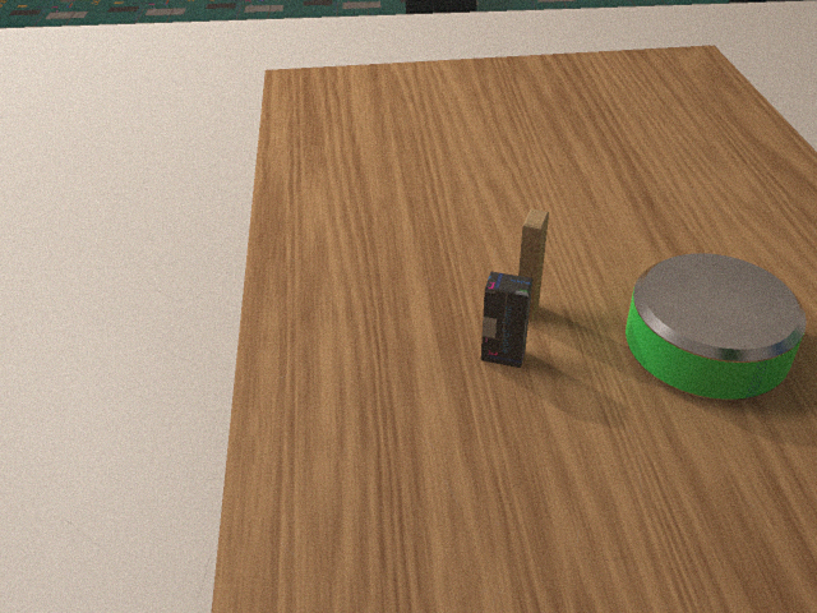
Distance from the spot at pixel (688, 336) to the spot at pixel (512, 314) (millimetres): 85
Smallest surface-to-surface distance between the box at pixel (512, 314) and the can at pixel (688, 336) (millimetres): 54
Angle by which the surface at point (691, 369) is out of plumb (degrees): 0
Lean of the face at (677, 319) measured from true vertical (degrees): 90
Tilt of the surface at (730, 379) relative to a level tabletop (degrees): 90
